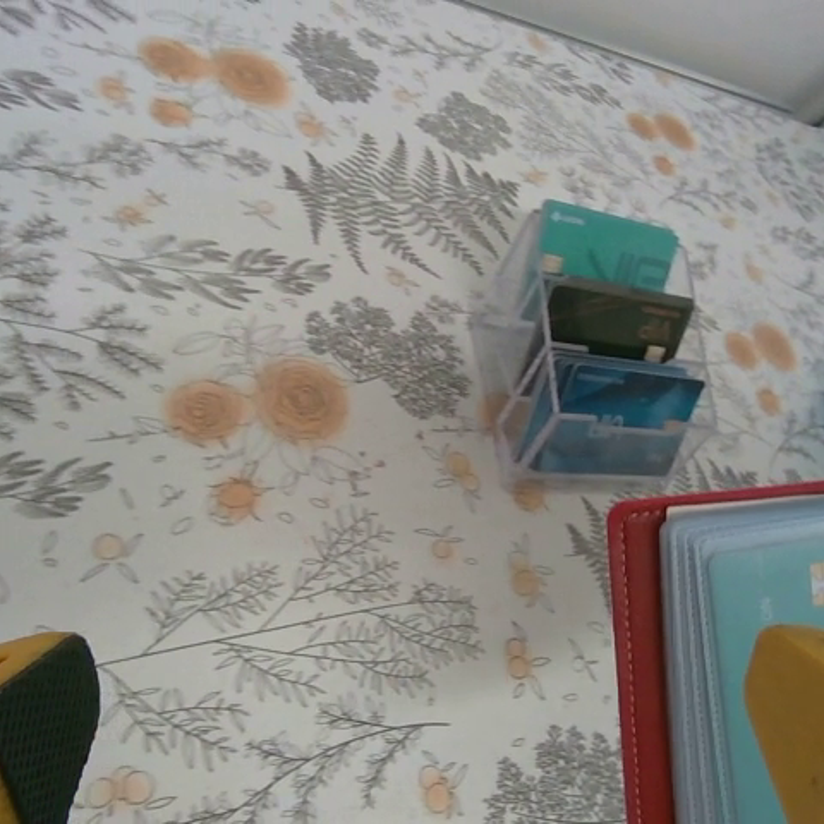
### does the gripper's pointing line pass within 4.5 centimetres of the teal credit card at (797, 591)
No

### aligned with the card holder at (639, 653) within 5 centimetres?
No

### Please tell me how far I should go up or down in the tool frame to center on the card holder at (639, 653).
Down by 5.8 centimetres

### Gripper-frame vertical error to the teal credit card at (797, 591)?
Down by 3.9 centimetres

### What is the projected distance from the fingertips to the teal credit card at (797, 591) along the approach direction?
6.2 centimetres

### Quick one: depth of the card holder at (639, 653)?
17.2 centimetres

